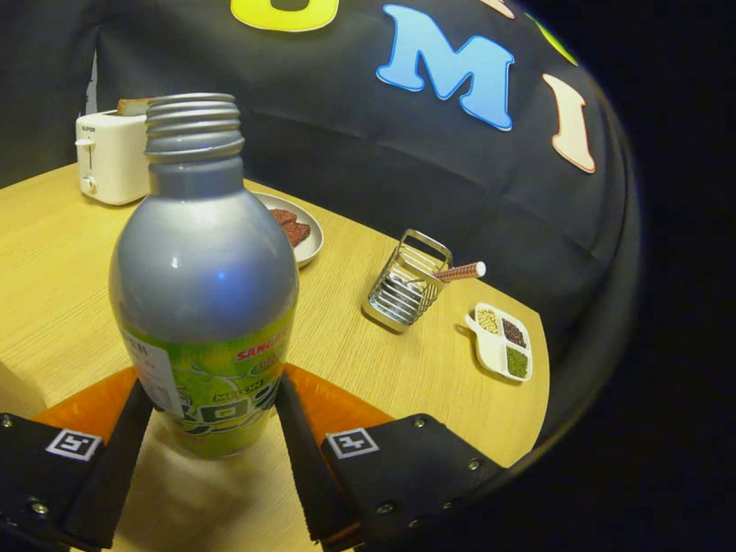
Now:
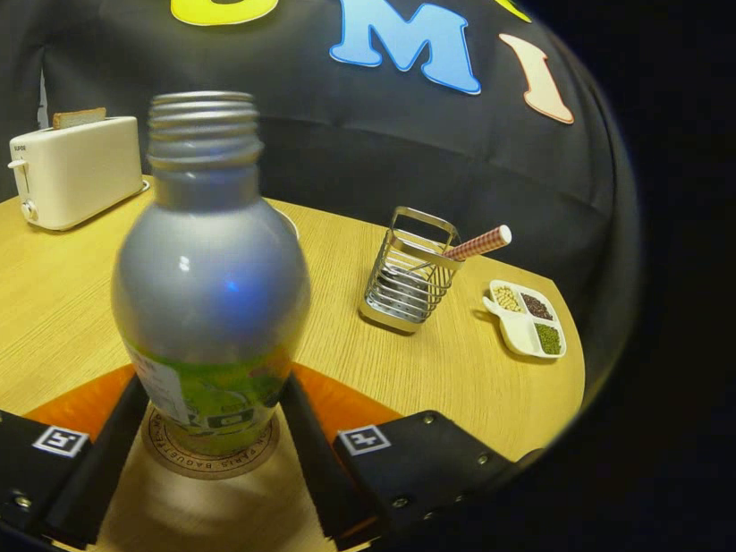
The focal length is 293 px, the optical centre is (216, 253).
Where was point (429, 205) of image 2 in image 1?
[441, 228]
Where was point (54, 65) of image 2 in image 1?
[109, 45]
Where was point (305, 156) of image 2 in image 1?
[339, 165]
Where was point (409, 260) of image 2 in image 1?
[408, 274]
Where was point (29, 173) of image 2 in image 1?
[93, 151]
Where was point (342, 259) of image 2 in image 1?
[355, 263]
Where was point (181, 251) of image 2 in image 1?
moved
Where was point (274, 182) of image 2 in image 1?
[305, 185]
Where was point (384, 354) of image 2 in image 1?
[374, 344]
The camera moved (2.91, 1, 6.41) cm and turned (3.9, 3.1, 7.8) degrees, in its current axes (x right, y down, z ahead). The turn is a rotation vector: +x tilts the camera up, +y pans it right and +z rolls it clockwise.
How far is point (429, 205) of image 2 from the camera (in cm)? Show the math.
In image 1: (441, 228)
Lens distortion: too large to triangulate
Depth ≈ 44.3 cm
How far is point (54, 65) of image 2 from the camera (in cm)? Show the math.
In image 1: (109, 45)
Lens distortion: too large to triangulate
Depth ≈ 69.6 cm
